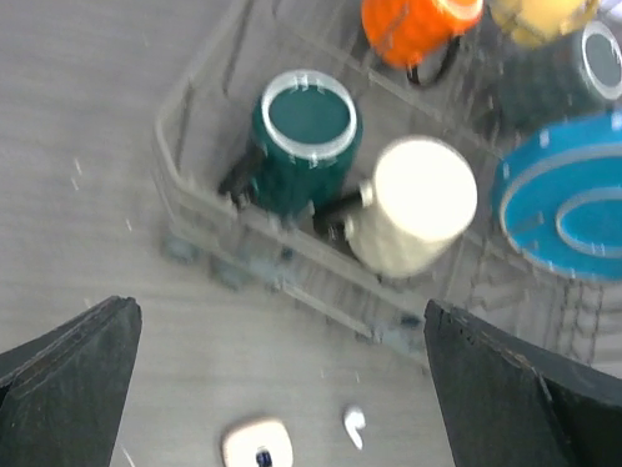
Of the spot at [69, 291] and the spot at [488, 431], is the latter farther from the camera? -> No
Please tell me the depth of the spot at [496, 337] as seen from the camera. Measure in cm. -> Approx. 11 centimeters
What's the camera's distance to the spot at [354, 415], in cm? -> Approx. 41 centimeters
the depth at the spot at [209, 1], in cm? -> Approx. 50 centimeters
